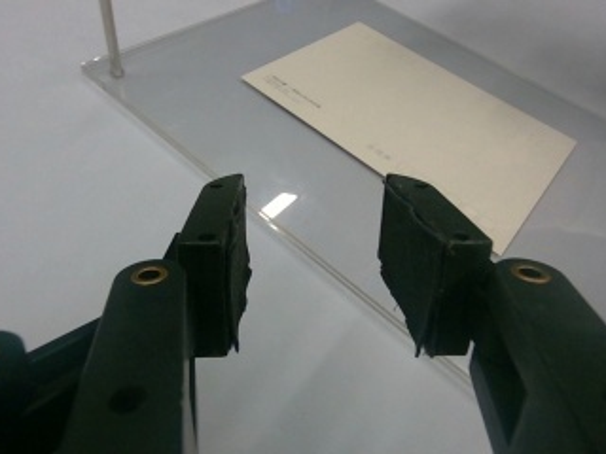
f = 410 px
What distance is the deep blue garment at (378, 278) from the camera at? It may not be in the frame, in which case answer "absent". absent
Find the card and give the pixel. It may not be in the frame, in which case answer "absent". (415, 122)
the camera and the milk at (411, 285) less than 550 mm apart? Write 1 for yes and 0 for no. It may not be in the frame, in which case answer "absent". absent
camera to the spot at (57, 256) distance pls 164 mm
